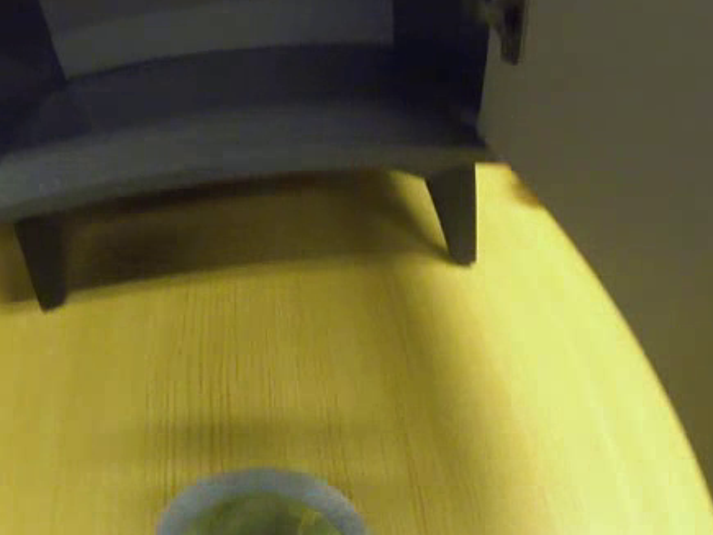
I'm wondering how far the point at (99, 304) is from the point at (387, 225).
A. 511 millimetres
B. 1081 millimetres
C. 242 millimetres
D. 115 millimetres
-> C
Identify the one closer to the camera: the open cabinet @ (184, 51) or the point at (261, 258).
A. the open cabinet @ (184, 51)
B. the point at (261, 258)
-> B
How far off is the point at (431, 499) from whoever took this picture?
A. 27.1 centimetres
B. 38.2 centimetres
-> A
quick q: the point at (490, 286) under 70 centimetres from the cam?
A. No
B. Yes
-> B
